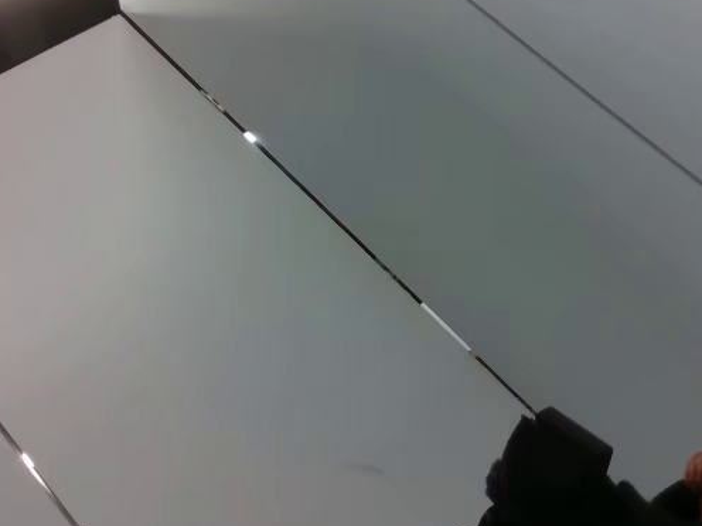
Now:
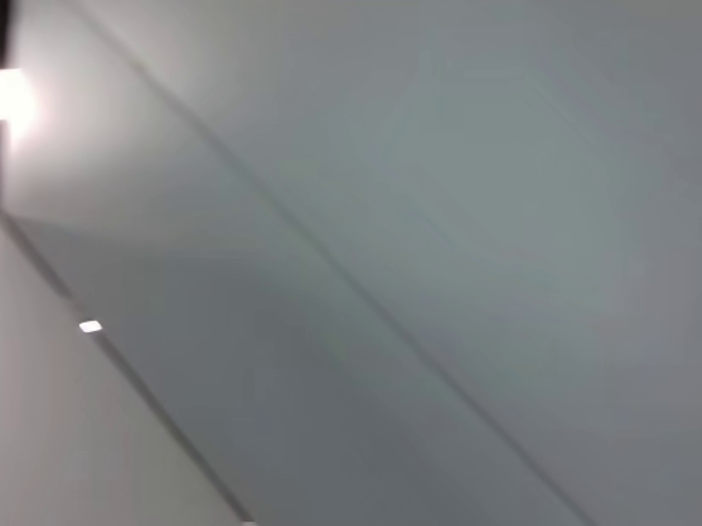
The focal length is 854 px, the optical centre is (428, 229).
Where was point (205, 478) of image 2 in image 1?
[378, 257]
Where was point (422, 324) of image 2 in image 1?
[589, 57]
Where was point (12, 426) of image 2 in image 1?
[182, 224]
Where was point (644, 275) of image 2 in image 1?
out of view
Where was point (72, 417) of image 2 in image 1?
[238, 210]
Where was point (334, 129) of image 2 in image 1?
out of view
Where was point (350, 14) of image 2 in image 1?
out of view
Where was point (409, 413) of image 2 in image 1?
[584, 164]
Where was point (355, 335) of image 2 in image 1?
[512, 84]
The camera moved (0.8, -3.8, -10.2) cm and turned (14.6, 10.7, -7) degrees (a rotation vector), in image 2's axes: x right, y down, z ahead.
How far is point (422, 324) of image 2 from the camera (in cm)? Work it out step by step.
Match in image 1: (589, 57)
Lens distortion: small
Corrected for the turn = (589, 57) rotated by (-14.6, -10.7, 7) degrees = (432, 289)
Disparity in y = 289 - 324 = -35 px
Pixels from centre = 289 - 229 = 60 px
Depth = (focal length * move down - pixels from centre * move ahead) / disparity = (854 * (-3.8) - 60 * (-10.2)) / (-35) = (-3245.2 - (-612)) / (-35) = -2633.2 / (-35) = 75.2 cm
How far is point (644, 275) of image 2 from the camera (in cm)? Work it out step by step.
Match in image 1: out of view, so can't triangulate
Depth by eye ≈ 59.2 cm
